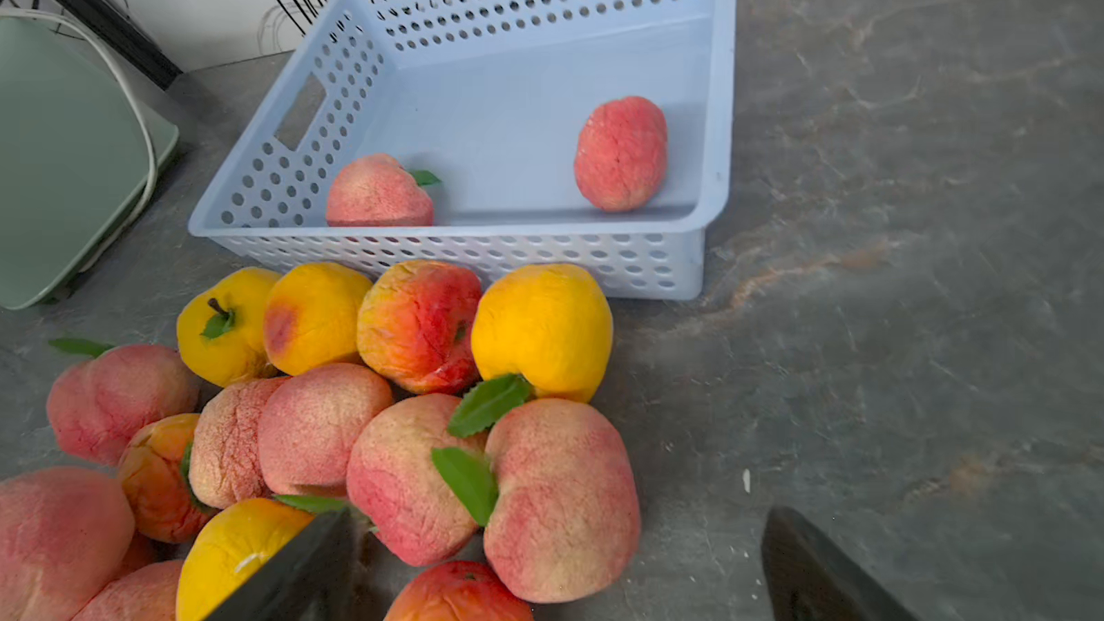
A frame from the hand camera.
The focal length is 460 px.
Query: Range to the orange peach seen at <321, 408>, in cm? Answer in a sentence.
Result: From where the picture was taken, the orange peach seen at <321, 408> is about 22 centimetres away.
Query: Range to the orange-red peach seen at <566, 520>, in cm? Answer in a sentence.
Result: From where the picture was taken, the orange-red peach seen at <566, 520> is about 17 centimetres away.
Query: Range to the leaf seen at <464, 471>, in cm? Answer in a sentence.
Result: From where the picture was taken, the leaf seen at <464, 471> is about 17 centimetres away.
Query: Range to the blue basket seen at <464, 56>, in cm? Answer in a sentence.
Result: From where the picture was taken, the blue basket seen at <464, 56> is about 44 centimetres away.
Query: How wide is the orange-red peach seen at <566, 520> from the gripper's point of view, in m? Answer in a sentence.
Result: From the image, the width of the orange-red peach seen at <566, 520> is estimated at 0.06 metres.
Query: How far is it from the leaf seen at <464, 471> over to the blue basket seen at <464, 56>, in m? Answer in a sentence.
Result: The distance of the leaf seen at <464, 471> from the blue basket seen at <464, 56> is about 0.38 metres.
